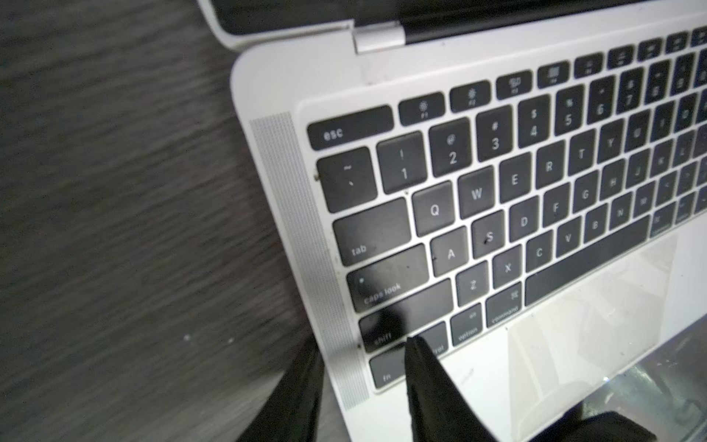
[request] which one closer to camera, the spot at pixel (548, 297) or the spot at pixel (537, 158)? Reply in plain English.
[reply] The spot at pixel (537, 158), it seems.
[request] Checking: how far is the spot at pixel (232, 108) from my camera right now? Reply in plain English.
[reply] About 0.066 m.
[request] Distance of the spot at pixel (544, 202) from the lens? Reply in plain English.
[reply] About 0.105 m.
